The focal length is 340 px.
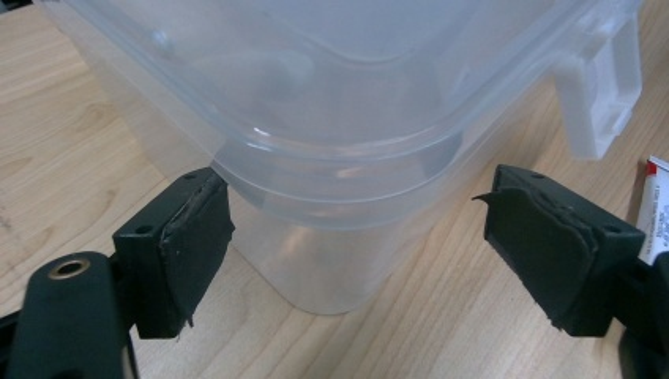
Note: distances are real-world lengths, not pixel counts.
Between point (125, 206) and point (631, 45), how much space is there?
0.268 m

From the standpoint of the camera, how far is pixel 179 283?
0.072 m

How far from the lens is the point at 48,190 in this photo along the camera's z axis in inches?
7.38

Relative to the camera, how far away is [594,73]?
0.135 m

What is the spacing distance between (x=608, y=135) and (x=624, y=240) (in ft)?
0.368

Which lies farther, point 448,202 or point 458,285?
point 448,202

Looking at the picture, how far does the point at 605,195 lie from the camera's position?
0.199 meters

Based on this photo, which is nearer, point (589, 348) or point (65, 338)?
point (65, 338)

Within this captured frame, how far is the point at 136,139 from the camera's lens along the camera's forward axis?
0.694 ft

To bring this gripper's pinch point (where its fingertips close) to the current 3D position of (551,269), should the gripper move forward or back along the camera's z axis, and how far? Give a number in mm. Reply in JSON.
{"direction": "back", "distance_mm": 36}

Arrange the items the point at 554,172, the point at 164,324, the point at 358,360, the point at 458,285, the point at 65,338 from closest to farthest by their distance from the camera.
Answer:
1. the point at 65,338
2. the point at 164,324
3. the point at 358,360
4. the point at 458,285
5. the point at 554,172

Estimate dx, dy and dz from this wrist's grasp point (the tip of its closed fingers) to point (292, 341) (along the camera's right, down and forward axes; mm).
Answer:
(-28, 63, 35)

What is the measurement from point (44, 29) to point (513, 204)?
37.1 cm

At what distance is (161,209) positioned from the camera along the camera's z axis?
7.5cm

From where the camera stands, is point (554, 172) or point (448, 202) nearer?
point (448, 202)

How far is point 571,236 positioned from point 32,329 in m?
0.096

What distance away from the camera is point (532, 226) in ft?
0.268

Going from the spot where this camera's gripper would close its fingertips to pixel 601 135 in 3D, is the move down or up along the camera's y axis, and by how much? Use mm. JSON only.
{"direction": "up", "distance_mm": 25}

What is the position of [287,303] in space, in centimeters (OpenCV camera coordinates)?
(-2.1, 5.2, 15.6)

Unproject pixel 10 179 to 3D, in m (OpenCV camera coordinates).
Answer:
(-0.182, -0.006, 0.191)

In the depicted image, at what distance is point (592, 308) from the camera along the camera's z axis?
69 mm

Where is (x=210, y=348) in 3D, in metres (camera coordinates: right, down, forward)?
(-0.053, 0.067, 0.144)

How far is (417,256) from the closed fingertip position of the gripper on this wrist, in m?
0.076

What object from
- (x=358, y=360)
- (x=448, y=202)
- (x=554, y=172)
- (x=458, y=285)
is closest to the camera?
(x=358, y=360)

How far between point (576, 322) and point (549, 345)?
10.0 centimetres

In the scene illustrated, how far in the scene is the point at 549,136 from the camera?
0.744 ft

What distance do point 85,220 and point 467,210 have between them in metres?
0.204
